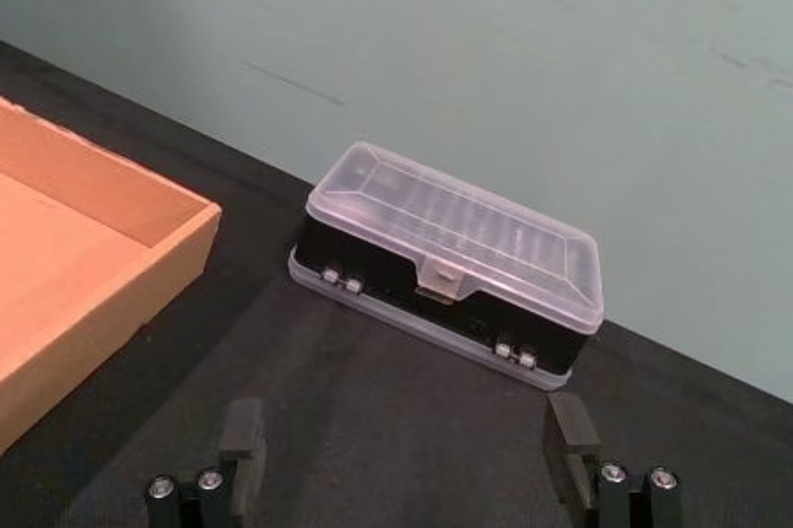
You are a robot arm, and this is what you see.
Work out how long the box at 438,257 is. Tell me briefly.
Answer:
I'd guess 15.1 cm.
